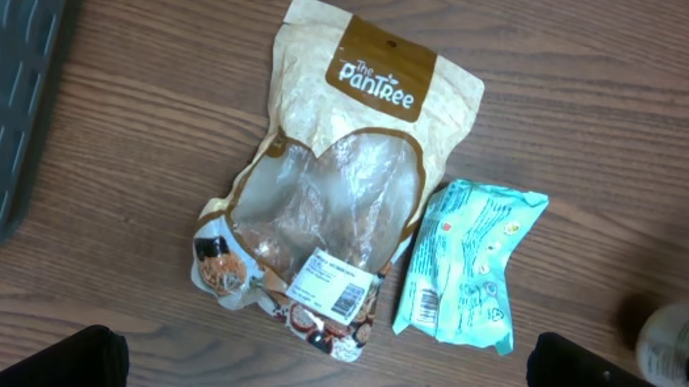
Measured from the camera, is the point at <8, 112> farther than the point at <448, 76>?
No

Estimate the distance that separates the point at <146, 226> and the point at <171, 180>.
1.4 inches

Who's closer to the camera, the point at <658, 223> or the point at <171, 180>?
The point at <171, 180>

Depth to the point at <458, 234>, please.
11.5 inches

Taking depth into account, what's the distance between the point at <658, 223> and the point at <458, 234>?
7.0 inches

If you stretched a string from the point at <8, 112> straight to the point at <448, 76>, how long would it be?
10.8 inches

